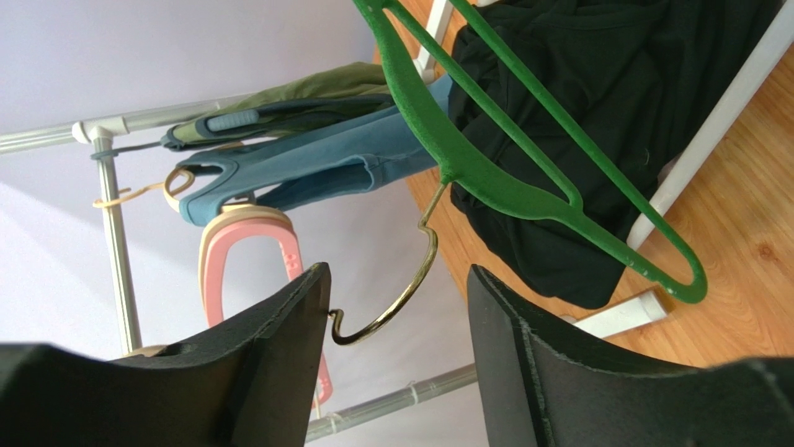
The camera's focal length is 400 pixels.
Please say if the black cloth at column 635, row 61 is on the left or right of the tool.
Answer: right
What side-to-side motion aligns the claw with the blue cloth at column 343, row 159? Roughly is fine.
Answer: left: 3in
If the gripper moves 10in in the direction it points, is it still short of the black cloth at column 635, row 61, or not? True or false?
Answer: false
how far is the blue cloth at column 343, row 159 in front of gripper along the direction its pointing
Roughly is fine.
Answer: ~11in
